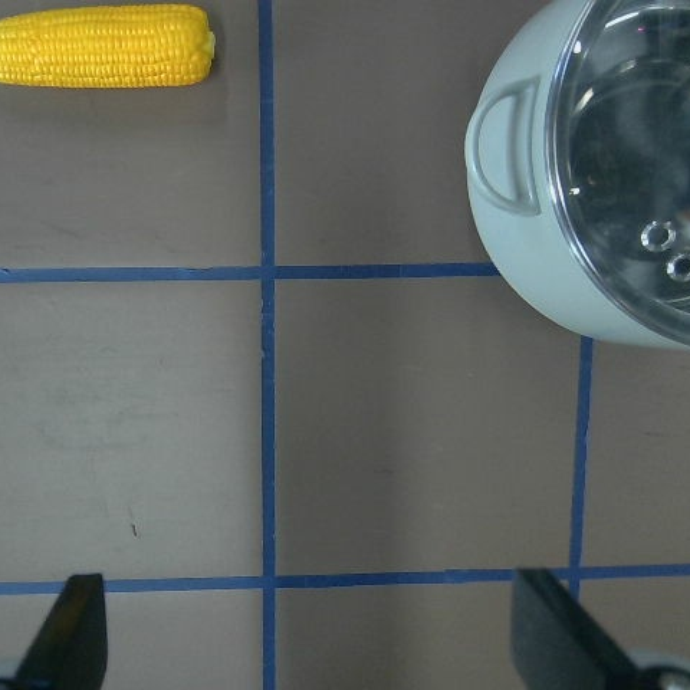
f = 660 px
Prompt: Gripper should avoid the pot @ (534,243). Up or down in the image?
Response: down

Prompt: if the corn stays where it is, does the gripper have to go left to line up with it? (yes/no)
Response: yes

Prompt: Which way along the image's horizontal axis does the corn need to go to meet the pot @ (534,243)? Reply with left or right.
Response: right

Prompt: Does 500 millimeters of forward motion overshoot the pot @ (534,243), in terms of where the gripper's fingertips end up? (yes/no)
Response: yes

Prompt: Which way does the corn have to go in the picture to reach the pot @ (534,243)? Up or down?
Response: down

